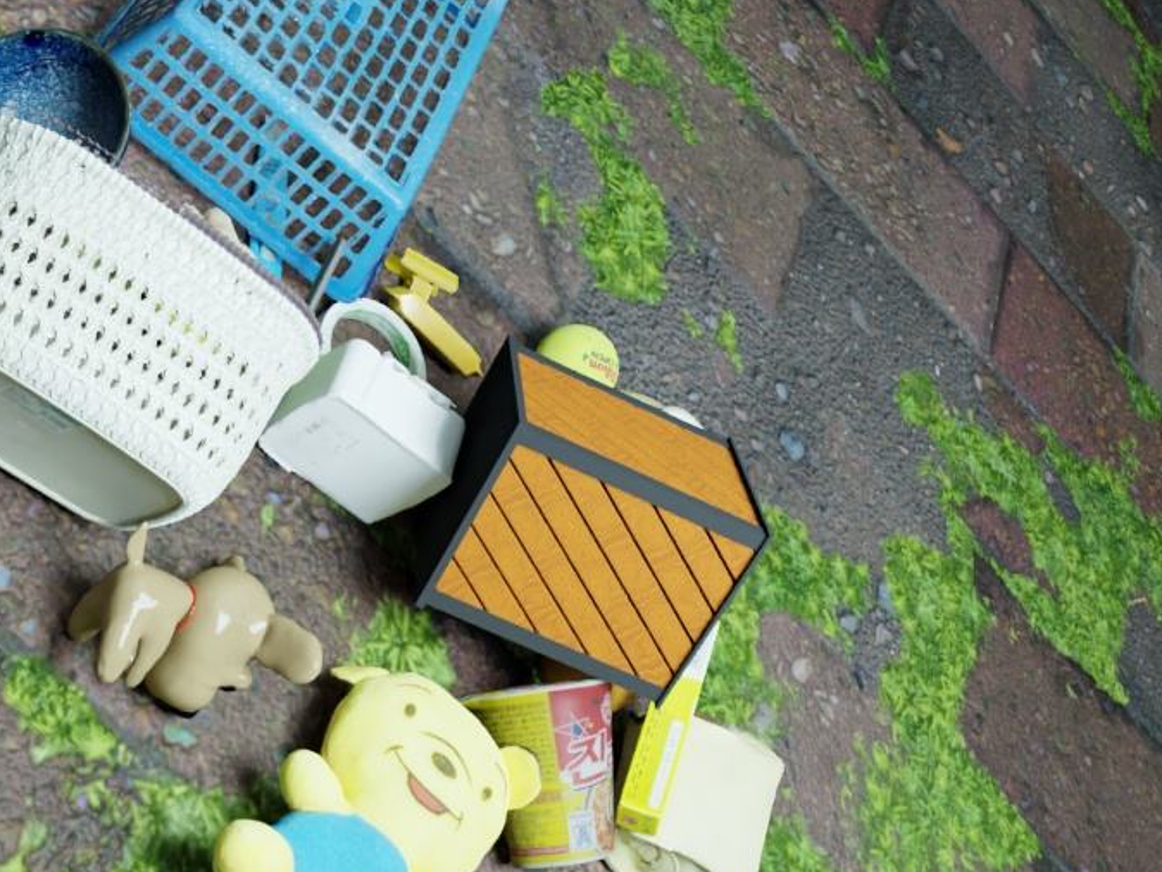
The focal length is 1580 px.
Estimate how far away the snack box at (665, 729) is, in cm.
105.7
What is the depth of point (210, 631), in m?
0.842
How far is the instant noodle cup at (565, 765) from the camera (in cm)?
102.7
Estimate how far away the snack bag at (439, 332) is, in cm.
115.7
